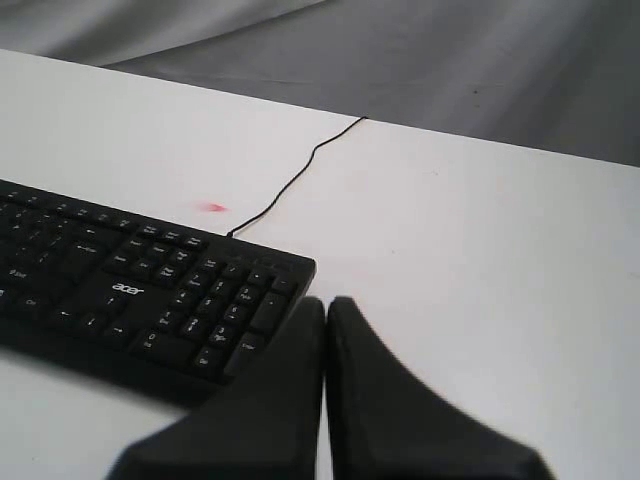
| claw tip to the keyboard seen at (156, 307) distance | 0.246 m |
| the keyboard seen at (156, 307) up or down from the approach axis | down |
